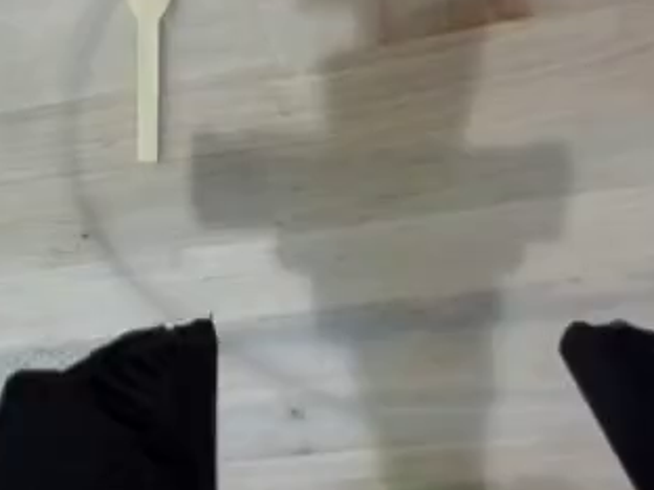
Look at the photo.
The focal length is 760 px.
The spot at <619, 478> from the fork at <147, 42>, distance?
1. 363 mm 2. 755 mm 3. 84 mm 4. 175 mm
1. 363 mm

The spot at <198, 78> from the spot at <399, 9>, distance?
1. 107 mm 2. 200 mm
1. 107 mm

The spot at <466, 53> from the spot at <302, 166>, distance?
1. 66 mm 2. 99 mm
2. 99 mm

The spot at <445, 269> from the spot at <470, 19>, distance?
1. 129 mm 2. 63 mm 3. 31 mm 4. 263 mm
1. 129 mm

The spot at <399, 9> or the spot at <619, 478>, farther from camera?
1. the spot at <399, 9> 2. the spot at <619, 478>
2. the spot at <619, 478>

Is distance camera to the spot at <470, 19> smaller than 800 mm?
1. No 2. Yes
2. Yes

what depth is the fork at <147, 42> at
1. 1318 mm 2. 398 mm 3. 725 mm 4. 219 mm
2. 398 mm

